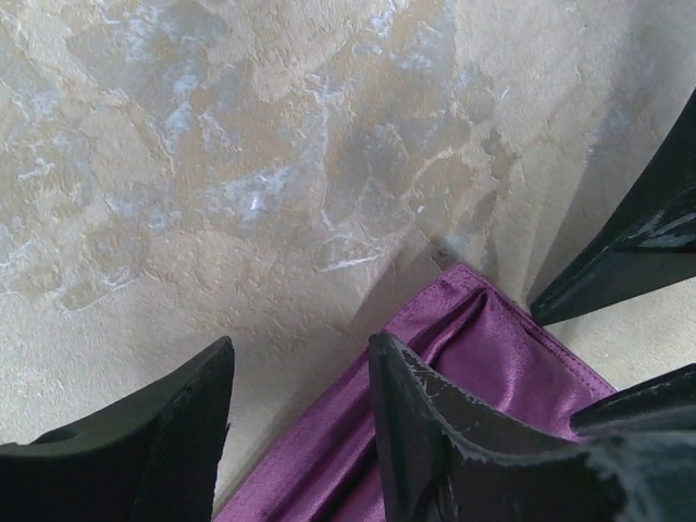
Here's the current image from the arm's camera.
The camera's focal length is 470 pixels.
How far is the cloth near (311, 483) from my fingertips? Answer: 5.1 cm
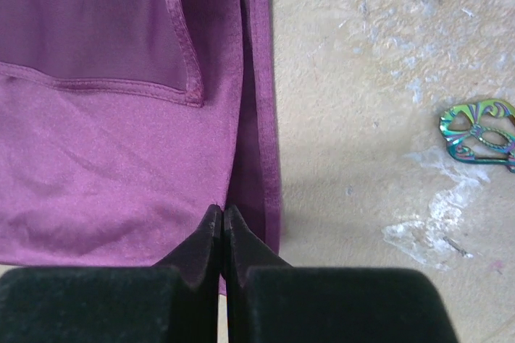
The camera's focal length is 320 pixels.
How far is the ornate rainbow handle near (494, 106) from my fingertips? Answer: 11.6 cm
